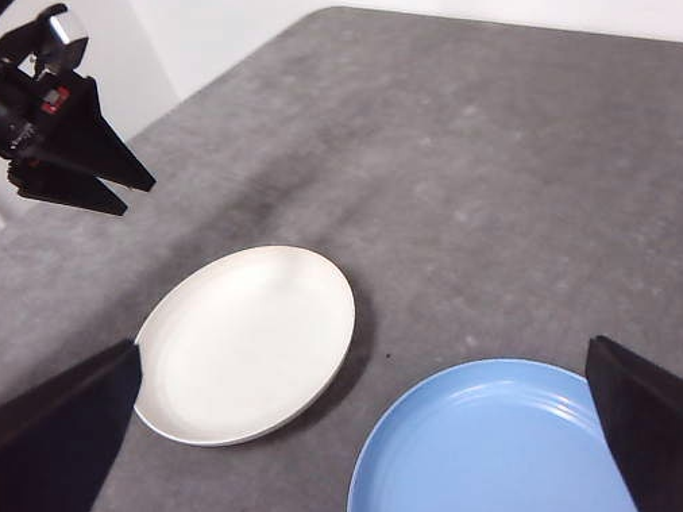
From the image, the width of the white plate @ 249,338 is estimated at 0.20 m.
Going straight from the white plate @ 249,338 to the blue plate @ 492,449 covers 0.23 m.
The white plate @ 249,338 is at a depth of 0.54 m.
